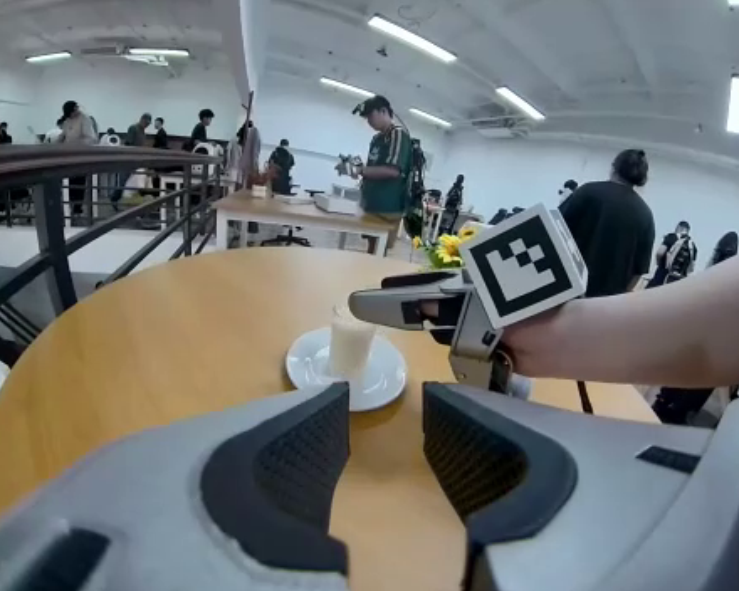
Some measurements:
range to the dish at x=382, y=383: 0.30 m.
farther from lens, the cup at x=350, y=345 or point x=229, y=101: Point x=229, y=101.
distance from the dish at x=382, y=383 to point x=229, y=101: 5.77 m.
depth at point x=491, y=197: 4.87 m.
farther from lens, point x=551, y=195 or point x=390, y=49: Point x=551, y=195.
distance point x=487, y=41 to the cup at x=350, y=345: 4.20 m.
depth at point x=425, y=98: 4.40 m.
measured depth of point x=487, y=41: 2.16 m.
